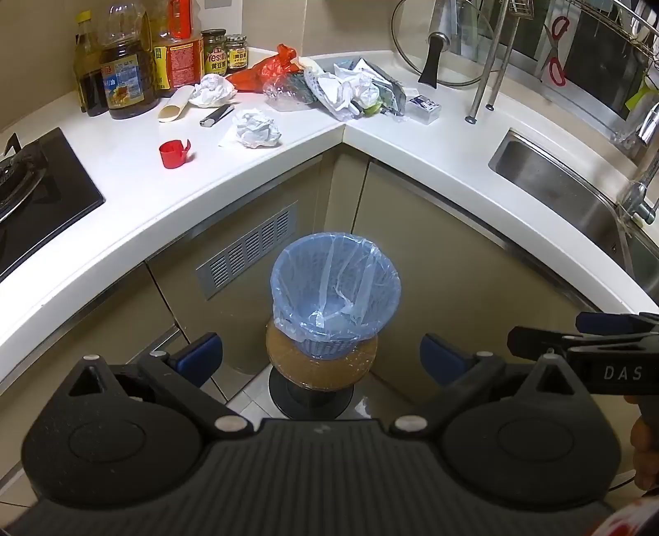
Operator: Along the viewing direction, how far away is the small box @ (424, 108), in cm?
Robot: I'd estimate 51.9cm.
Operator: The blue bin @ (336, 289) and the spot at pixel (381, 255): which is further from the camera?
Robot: Looks like the blue bin @ (336, 289).
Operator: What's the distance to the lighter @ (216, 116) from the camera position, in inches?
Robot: I'd estimate 18.0in.
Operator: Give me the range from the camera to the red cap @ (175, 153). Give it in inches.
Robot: The depth is 13.7in.
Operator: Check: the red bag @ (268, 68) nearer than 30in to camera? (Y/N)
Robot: Y.
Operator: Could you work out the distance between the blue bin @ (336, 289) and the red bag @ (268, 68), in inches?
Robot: Around 20.0in, point to point.
